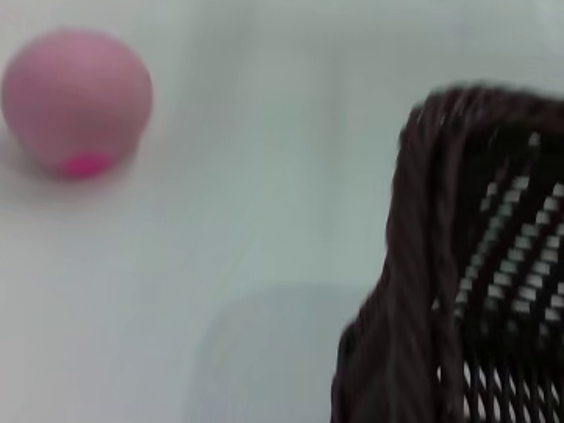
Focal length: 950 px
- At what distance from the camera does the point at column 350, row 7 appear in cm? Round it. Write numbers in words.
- Fifty-seven centimetres.
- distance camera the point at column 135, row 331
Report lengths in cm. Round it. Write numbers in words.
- Forty-two centimetres.
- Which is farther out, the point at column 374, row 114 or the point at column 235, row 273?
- The point at column 374, row 114.
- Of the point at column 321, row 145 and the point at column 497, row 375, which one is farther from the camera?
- The point at column 321, row 145.
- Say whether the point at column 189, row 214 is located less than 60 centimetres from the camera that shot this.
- Yes.
